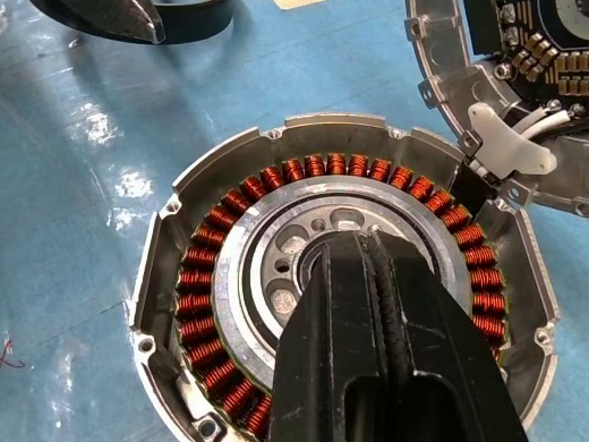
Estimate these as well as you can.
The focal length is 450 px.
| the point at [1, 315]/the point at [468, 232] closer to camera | The point at [468, 232] |
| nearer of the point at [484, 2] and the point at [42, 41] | The point at [484, 2] |
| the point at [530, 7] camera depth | 8.9 cm |
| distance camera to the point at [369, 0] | 23.5 cm |
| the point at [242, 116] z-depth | 18.5 cm |
